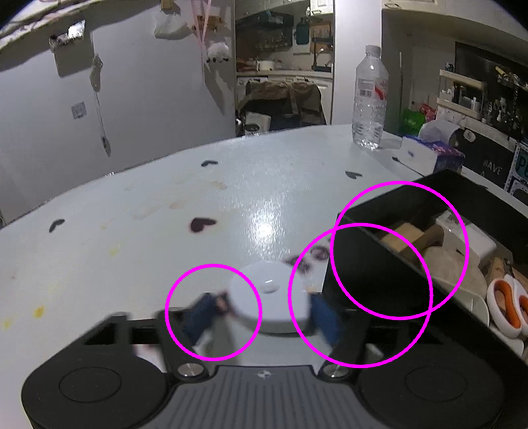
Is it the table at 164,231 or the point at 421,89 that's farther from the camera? the point at 421,89
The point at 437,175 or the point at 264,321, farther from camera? the point at 437,175
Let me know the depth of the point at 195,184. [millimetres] about 316 mm
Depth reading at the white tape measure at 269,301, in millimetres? about 143 mm
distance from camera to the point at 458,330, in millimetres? about 79 mm
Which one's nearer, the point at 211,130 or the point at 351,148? the point at 351,148
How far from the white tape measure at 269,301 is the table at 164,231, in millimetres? about 145 mm
